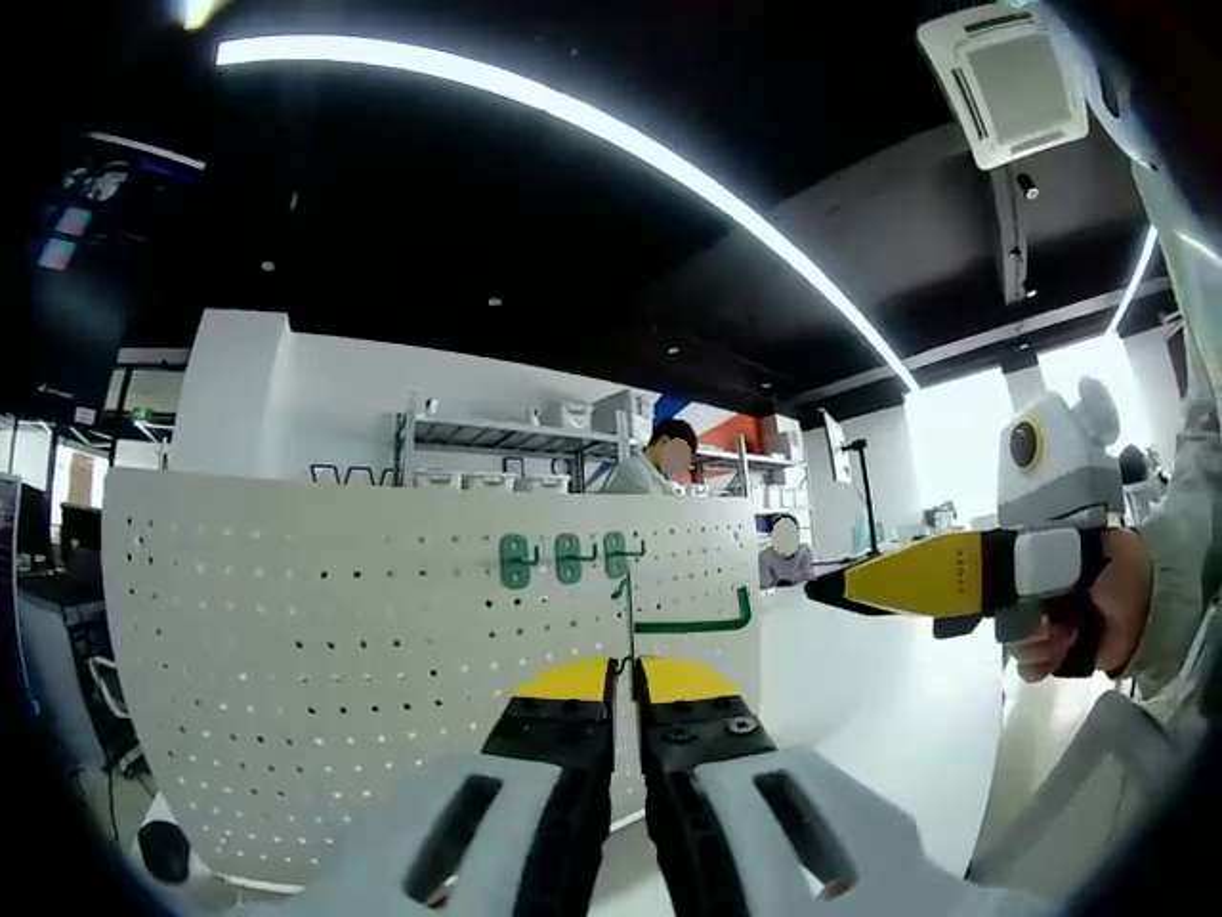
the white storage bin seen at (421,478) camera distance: 202 cm
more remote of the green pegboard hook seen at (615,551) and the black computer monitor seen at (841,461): the black computer monitor
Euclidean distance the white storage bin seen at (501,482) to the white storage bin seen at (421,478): 50 cm
